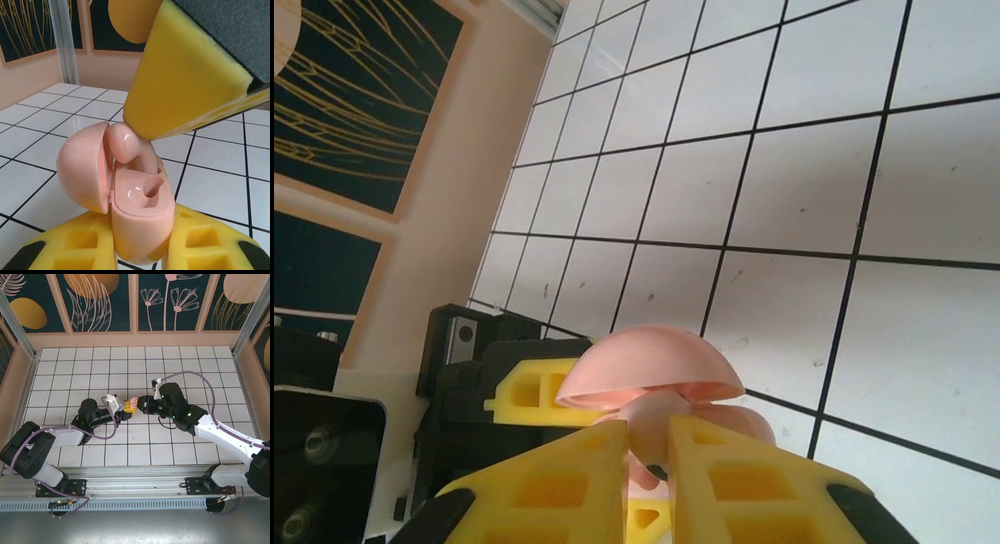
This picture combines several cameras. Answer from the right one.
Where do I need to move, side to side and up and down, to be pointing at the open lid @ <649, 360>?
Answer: Shift it 0.1 cm right and 0.8 cm up.
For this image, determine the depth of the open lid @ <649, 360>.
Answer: It's roughly 10.5 cm from the lens.
